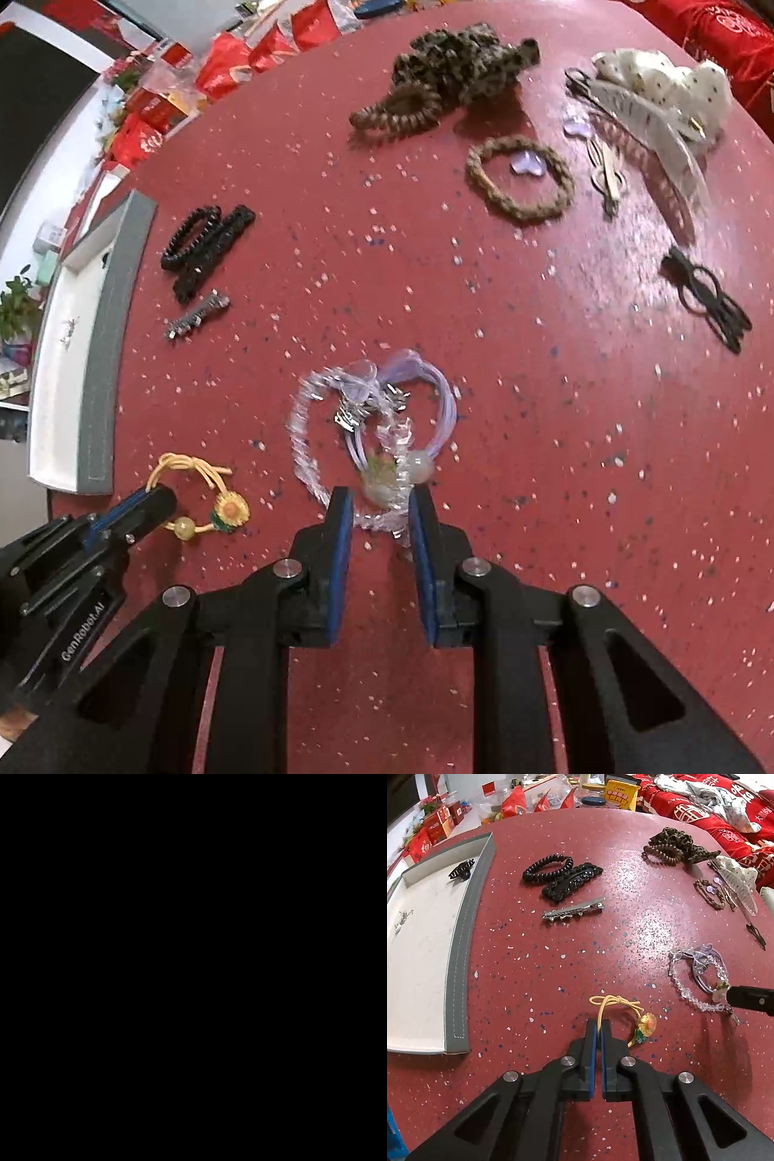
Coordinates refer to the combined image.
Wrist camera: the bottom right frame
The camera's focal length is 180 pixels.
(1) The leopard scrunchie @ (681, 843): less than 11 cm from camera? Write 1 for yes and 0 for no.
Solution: 0
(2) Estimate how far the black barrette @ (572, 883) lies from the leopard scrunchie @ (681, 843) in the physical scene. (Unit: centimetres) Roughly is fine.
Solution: The actual distance between the leopard scrunchie @ (681, 843) and the black barrette @ (572, 883) is close to 20 cm.
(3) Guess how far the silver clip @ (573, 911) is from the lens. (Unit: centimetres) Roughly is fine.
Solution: The silver clip @ (573, 911) sits 17 cm from the camera.
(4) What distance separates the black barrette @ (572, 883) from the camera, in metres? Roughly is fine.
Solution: Relative to the camera, the black barrette @ (572, 883) sits at a depth of 0.19 m.
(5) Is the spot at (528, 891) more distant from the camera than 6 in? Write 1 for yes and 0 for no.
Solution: 1
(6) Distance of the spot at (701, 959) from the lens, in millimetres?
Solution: Along the camera's viewing axis, the spot at (701, 959) is 167 mm out.
